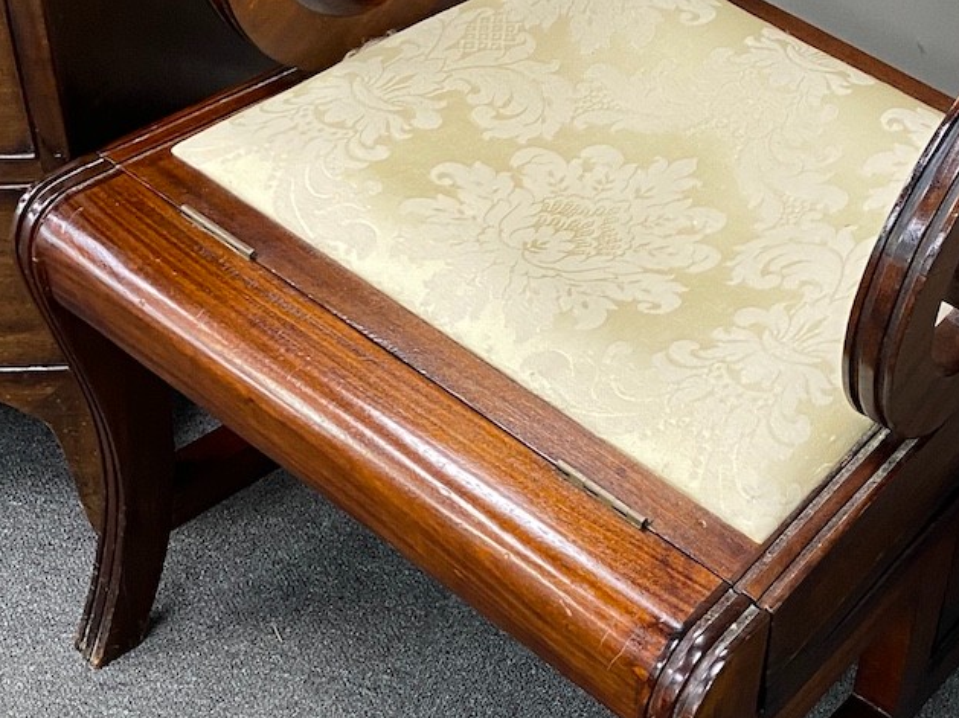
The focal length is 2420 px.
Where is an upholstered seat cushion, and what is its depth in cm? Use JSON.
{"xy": [606, 209], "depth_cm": 160.4}
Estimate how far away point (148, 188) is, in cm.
161.7
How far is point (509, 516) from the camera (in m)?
1.44
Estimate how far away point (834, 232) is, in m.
1.60
